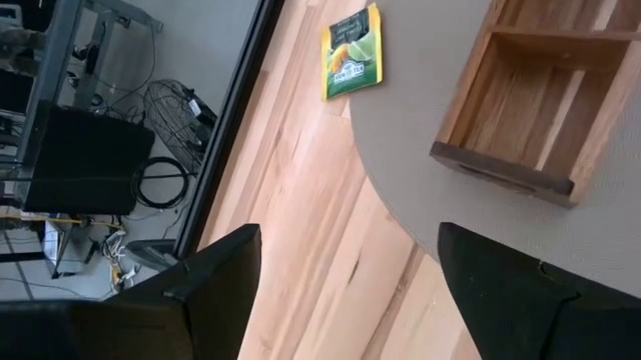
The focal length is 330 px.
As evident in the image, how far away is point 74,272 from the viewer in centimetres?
245.5

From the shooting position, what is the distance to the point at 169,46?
215.6cm

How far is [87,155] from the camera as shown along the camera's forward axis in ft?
6.00

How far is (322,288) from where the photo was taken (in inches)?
11.24

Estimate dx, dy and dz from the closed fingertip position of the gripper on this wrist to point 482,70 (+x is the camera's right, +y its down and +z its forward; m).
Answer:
(0.086, -0.087, 0.085)

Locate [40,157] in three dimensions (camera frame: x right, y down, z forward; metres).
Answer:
(-1.475, -0.133, 1.674)

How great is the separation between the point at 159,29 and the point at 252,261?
2688mm

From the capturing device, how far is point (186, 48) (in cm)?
203.5

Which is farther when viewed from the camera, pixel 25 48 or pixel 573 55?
pixel 25 48

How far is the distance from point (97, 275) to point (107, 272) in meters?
0.15

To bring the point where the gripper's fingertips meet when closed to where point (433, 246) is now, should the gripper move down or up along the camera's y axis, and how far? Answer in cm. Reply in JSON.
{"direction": "down", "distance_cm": 2.7}

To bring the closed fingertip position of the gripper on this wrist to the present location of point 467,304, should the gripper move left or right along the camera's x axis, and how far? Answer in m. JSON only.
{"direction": "right", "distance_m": 0.030}

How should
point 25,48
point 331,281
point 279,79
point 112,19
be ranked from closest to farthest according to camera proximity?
point 331,281
point 279,79
point 25,48
point 112,19

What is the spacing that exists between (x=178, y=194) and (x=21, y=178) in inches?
33.46

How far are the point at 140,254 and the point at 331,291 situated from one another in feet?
0.83

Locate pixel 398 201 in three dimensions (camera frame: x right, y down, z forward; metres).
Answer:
(0.059, 0.015, 0.256)

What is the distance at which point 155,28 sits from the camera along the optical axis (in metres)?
2.27

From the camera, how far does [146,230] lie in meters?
2.02

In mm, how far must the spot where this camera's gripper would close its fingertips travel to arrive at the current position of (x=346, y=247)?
173

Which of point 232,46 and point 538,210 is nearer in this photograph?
point 538,210

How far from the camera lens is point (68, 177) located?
1.77 metres

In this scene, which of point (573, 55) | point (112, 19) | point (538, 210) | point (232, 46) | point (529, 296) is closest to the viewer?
point (529, 296)

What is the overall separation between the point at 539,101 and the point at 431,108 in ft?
0.23

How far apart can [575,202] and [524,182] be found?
2.9 cm

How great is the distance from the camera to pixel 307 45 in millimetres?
337

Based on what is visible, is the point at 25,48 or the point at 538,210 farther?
the point at 25,48

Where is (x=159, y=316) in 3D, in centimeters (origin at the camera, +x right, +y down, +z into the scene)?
(-2.7, 2.2, 5.3)
